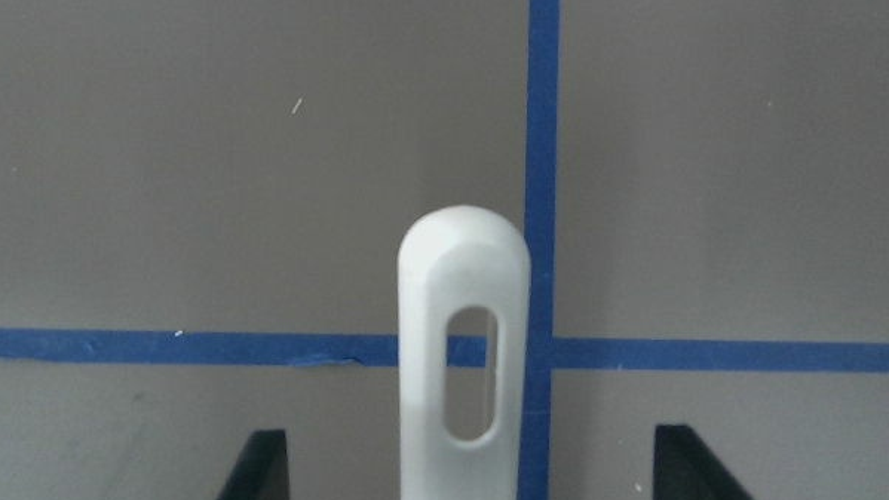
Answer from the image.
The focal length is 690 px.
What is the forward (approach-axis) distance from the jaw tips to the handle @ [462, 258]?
0.055 m
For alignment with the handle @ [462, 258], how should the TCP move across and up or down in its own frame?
right by 0.001 m and up by 0.035 m
